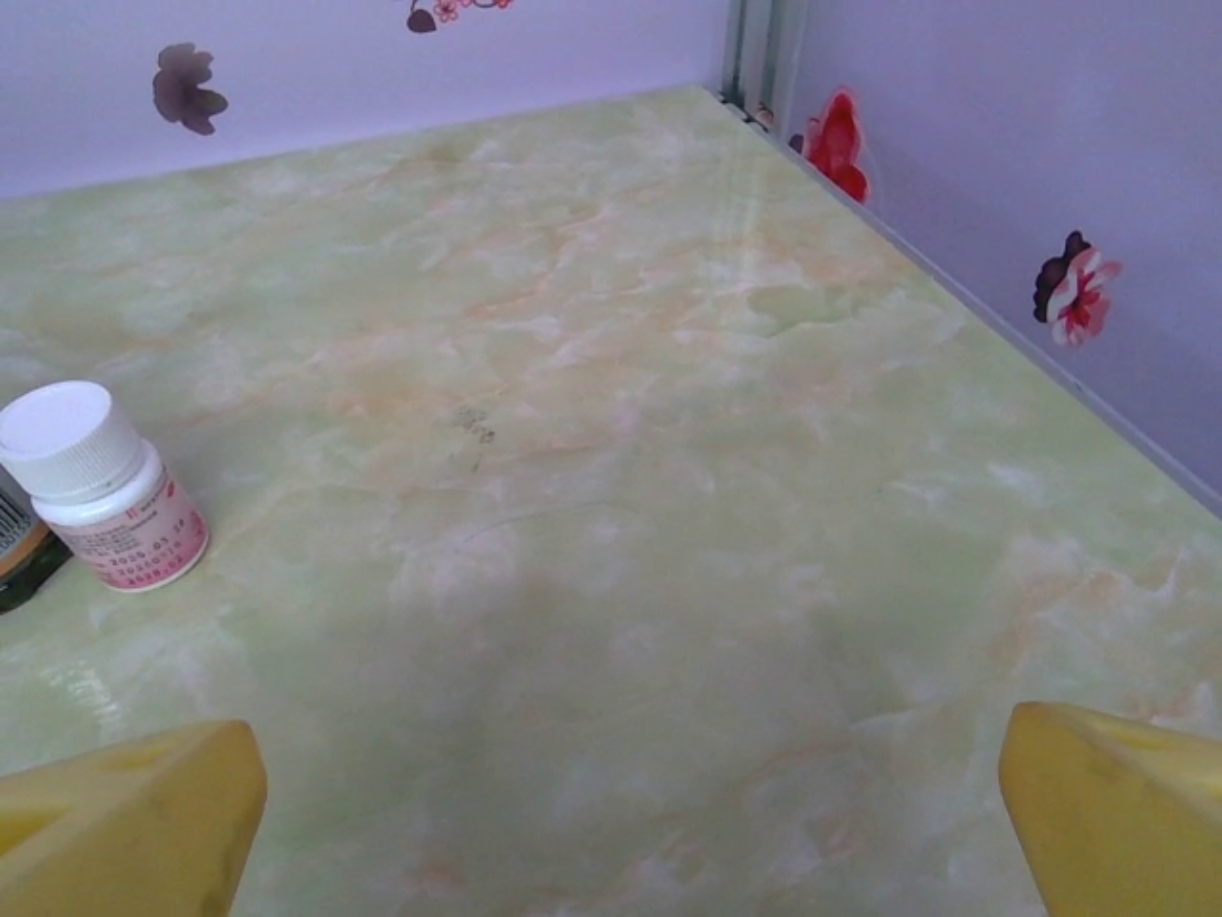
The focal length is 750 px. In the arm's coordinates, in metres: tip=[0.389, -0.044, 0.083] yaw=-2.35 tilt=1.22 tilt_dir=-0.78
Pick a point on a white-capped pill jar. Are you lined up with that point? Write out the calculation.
White-capped pill jar: pixel (96, 488)
Where the gripper would land if lowered vertically: (635, 908)
Gap right in the image ≈ -0.120 m
Gap up in the image ≈ 0.074 m
Image right, in the arm's axes = (cos(yaw), sin(yaw)) = (cos(-2.35), sin(-2.35)) = (-0.703, -0.711)
Image up, in the arm's axes = (-sin(yaw), cos(yaw)) = (0.711, -0.703)
Move = gap right × image right + gap up × image up = -0.120 × (-0.703, -0.711) + 0.074 × (0.711, -0.703) = (0.137, 0.033) m
Goal = tip + move = (0.389, -0.044) + (0.137, 0.033) = (0.526, -0.011) m
Distance to move = √(0.137² + 0.033²) = 0.141 m
Lined up (within 0.02 m)? 0.141 ≥ 0.02, so no
